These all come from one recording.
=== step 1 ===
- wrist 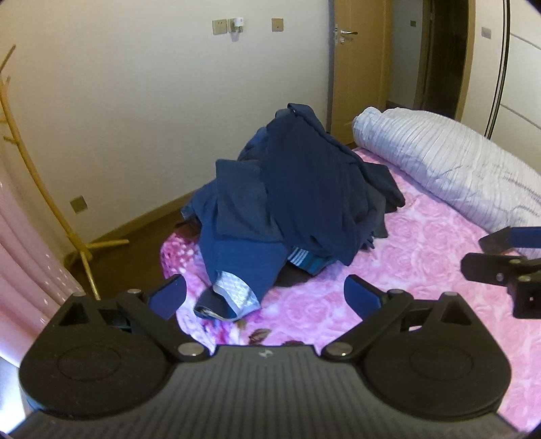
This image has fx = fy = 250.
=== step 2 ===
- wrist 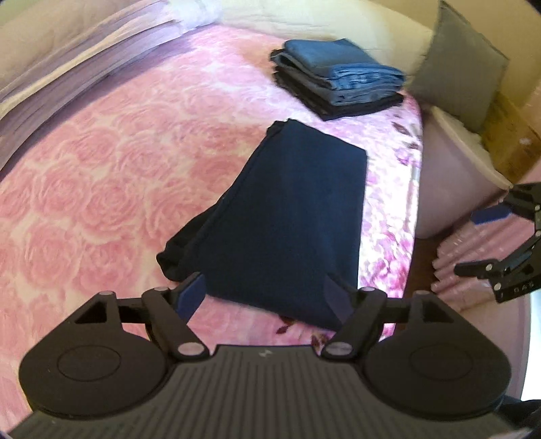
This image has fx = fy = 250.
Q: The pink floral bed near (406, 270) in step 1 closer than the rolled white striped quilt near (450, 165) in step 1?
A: yes
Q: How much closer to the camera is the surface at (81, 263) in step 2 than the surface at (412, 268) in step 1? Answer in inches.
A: 7.2 inches
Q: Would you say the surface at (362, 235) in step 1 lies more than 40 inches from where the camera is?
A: no
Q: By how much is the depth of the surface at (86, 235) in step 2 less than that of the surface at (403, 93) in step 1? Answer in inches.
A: 95.3 inches
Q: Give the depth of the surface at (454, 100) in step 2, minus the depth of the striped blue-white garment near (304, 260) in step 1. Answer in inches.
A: 7.2 inches
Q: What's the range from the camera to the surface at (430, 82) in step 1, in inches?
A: approximately 96.6 inches
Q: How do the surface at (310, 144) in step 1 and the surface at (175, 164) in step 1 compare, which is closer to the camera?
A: the surface at (310, 144) in step 1
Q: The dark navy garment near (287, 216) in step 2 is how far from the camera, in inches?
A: approximately 13.9 inches
